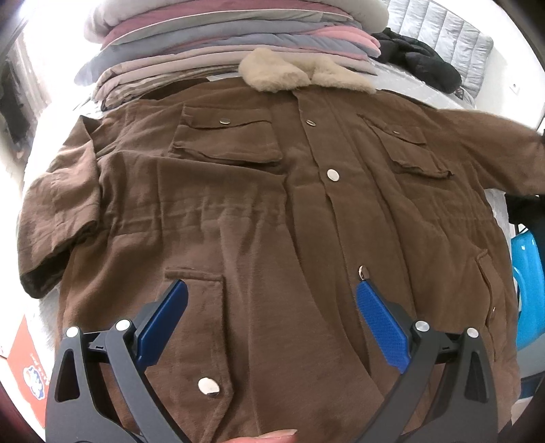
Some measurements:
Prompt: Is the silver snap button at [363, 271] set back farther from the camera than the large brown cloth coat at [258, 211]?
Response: No.

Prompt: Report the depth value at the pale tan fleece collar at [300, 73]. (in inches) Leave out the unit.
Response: 13.4

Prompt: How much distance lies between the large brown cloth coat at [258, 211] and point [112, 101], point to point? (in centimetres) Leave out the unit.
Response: 58.2

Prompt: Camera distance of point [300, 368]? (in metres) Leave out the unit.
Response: 0.122

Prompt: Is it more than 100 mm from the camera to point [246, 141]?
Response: Yes.

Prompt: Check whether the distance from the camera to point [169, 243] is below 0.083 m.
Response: No.

